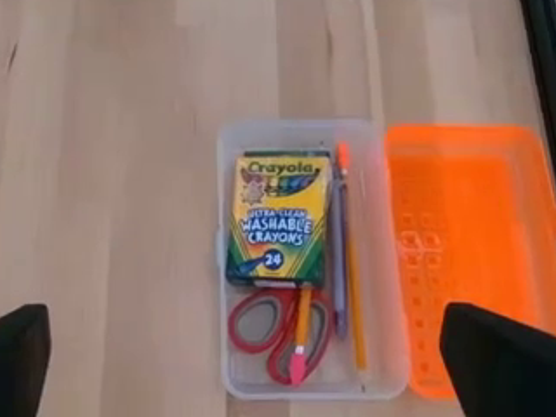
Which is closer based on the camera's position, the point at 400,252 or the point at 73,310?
the point at 73,310

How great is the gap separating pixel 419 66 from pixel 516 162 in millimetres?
121

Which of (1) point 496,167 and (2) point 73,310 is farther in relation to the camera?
(1) point 496,167

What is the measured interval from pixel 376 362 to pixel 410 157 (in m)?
0.180

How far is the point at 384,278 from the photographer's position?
46.0cm

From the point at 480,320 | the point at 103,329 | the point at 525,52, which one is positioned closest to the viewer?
the point at 480,320

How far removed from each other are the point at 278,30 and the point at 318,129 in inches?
4.21

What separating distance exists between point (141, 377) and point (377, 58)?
355 mm

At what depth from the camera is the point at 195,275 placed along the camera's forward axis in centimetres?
44.4

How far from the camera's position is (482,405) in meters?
0.100

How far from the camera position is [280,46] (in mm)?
532

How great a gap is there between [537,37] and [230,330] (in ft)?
1.322

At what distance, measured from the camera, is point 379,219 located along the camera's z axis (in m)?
0.473

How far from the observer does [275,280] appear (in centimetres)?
41.9

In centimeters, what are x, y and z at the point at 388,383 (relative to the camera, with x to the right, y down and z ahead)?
(8.1, 13.1, 43.6)

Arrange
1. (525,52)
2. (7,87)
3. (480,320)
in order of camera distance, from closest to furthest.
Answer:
(480,320) < (7,87) < (525,52)

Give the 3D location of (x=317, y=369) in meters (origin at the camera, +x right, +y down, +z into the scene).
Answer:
(0.028, 0.122, 0.432)

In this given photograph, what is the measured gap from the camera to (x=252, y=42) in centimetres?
52.9

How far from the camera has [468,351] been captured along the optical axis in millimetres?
103

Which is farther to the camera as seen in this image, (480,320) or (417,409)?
(417,409)

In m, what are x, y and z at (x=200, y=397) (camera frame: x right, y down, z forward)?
(-0.058, 0.141, 0.414)

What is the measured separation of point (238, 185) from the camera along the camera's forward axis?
0.444 metres

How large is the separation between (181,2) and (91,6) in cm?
8.4
